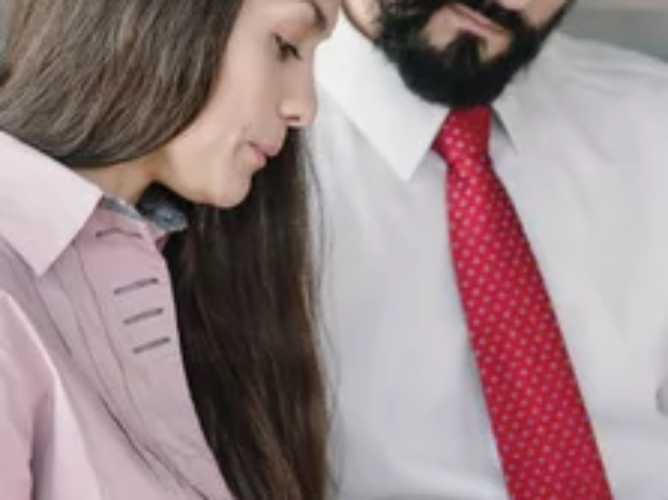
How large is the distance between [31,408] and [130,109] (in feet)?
0.74

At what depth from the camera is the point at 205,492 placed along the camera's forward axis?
204 cm

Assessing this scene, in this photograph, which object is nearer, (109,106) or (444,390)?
(109,106)

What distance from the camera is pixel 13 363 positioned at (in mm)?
1875

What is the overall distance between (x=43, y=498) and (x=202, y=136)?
278 millimetres

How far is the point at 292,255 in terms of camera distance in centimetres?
227

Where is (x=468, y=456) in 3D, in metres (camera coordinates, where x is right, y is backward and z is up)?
(0.12, -2.66, -0.18)

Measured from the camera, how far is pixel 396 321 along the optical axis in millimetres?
2655

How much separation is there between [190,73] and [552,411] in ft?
2.40

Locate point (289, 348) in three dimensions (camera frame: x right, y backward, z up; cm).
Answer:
(-3, -223, -7)

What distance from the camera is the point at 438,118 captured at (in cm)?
267

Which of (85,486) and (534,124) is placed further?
(534,124)

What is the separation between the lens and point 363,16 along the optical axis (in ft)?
8.96

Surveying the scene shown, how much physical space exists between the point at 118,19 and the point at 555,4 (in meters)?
0.74

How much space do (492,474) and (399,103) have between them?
1.13 feet

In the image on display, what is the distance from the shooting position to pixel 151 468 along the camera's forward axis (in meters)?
1.98

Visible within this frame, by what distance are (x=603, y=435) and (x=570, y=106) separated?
0.32 m

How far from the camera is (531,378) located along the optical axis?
8.57ft

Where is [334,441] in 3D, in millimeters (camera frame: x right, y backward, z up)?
(0, -2596, -168)

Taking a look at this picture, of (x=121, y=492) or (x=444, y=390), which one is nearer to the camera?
(x=121, y=492)

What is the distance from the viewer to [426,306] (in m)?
2.67
